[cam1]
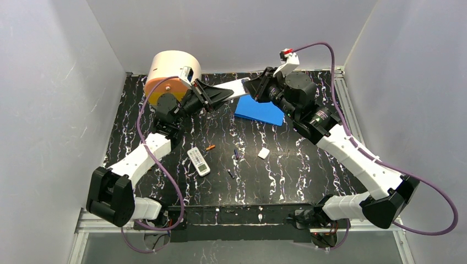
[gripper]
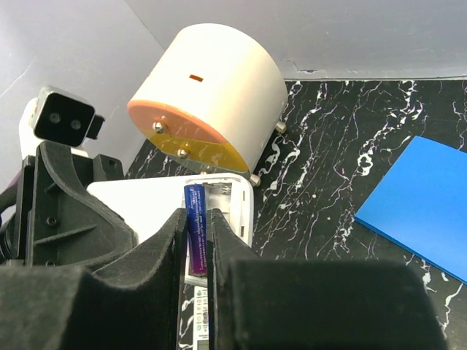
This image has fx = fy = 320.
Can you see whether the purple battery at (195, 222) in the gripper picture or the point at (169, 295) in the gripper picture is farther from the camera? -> the purple battery at (195, 222) in the gripper picture
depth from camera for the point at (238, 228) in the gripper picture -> 14.3 cm
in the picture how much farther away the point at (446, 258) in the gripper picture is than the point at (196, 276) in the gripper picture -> 27.0 cm
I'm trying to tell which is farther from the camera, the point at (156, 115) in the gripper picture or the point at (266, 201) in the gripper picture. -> the point at (266, 201) in the gripper picture
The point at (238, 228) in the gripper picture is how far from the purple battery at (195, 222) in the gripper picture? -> 2.0 cm
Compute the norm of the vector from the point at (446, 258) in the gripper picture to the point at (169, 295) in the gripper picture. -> 43.9 cm
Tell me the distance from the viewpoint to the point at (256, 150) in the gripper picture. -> 53.1 cm
